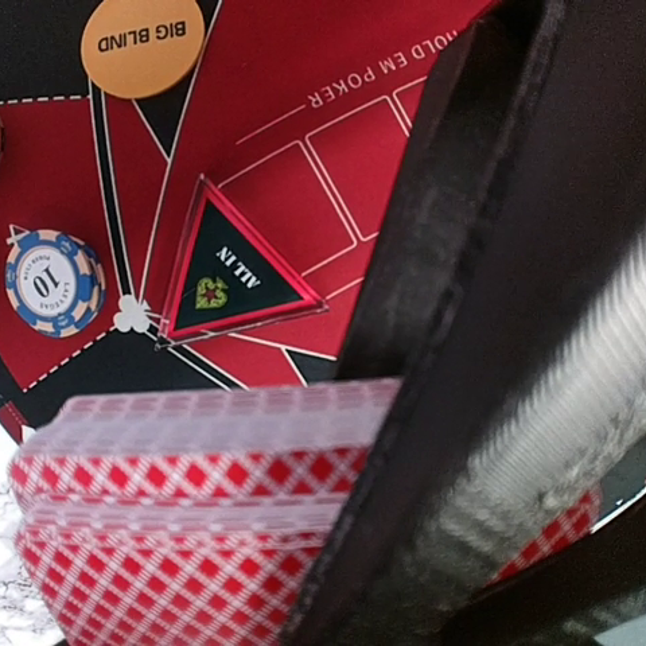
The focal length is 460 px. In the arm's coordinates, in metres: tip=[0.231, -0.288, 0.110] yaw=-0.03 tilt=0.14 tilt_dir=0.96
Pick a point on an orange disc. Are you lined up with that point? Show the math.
Orange disc: pixel (141, 46)
Spot straight below the gripper: (303, 387)
Offset right in the image: about -0.057 m
Offset up in the image: about 0.139 m
Image right, in the arm's axes = (cos(yaw), sin(yaw)) = (cos(-0.03), sin(-0.03)) = (1.000, -0.030)
Image up, in the arm's axes = (-sin(yaw), cos(yaw)) = (0.030, 1.000)
Move = offset right * image right + offset up * image up = -0.057 * (1.000, -0.030) + 0.139 * (0.030, 1.000) = (-0.053, 0.141) m
Goal = tip + move = (0.231, -0.288) + (-0.053, 0.141) = (0.178, -0.147) m
Distance to move = sqrt((-0.053)^2 + 0.141^2) = 0.151 m
Lined up (within 0.02 m)? 0.151 >= 0.02, so no
